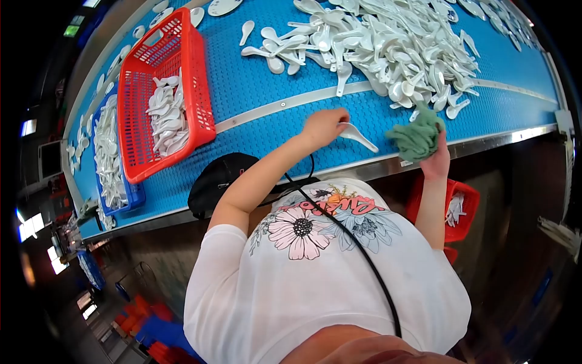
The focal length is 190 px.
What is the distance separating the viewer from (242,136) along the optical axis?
0.51 meters

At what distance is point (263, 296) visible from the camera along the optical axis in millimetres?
169

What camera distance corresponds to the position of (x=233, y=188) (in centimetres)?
33.7

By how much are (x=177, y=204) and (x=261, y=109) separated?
46.5 centimetres

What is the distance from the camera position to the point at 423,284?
0.17m

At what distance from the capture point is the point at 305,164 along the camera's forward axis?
1.667ft

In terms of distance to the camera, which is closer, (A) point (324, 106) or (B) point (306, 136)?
(B) point (306, 136)

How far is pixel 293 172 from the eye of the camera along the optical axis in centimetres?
51.8

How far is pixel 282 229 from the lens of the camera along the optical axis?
0.25m

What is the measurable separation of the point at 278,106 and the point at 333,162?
8.67 inches

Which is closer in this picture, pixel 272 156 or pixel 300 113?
pixel 272 156

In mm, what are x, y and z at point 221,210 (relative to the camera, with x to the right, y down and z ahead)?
(-153, 42, 324)

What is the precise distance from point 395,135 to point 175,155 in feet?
1.71

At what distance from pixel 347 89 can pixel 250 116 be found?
286 millimetres

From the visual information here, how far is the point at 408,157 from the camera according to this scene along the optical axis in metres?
0.38

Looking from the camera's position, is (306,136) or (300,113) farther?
(300,113)

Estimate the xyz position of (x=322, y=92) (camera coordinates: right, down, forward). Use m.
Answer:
(0.050, -0.260, 0.456)

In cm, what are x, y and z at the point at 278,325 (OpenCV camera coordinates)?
(-2.5, 13.3, 14.4)

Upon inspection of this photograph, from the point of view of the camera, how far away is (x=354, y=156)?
493 millimetres

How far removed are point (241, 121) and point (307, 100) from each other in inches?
7.86

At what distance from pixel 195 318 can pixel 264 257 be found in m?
0.12
